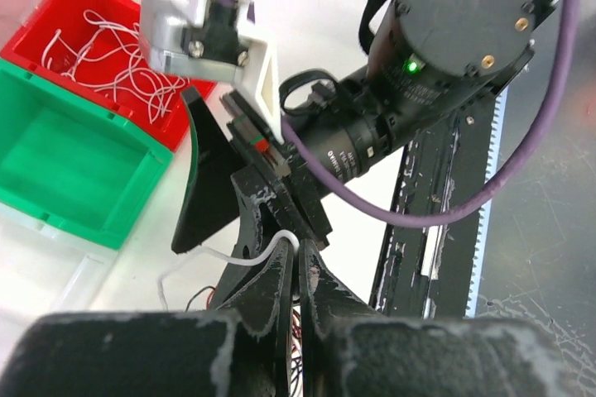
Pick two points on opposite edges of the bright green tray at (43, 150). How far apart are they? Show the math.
Physical span ≈ 12.0 cm
Edge pixels: (23, 212), (78, 97)
Apparent span = √((78 − 23)² + (212 − 97)²) = 127 px
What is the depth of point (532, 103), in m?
0.524
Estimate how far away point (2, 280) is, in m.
0.376
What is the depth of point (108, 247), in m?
0.365
